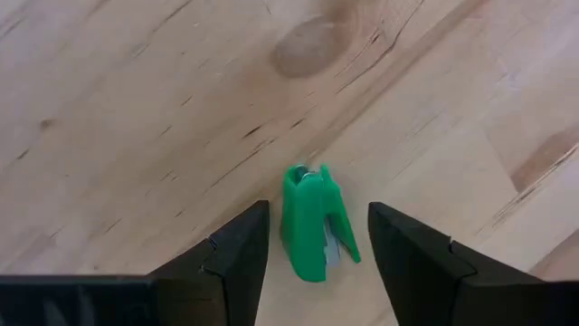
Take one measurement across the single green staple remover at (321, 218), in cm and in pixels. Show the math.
Physical span ≈ 2.5 cm
Endpoints: (282, 231), (347, 211)
Span in pixels = √((347 − 282)² + (231 − 211)²) = 68 px
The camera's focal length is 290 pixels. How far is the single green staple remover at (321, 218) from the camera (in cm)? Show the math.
Distance from the camera = focal length × physical span / span in pixels = 290 × 2.5 / 68 = 10.7 cm
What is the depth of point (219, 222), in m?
0.107
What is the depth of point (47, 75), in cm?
8.3
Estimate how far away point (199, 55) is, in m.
0.090
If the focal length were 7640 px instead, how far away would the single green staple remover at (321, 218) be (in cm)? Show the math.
Distance from the camera = focal length × physical span / span in pixels = 7640 × 2.5 / 68 = 280.9 cm
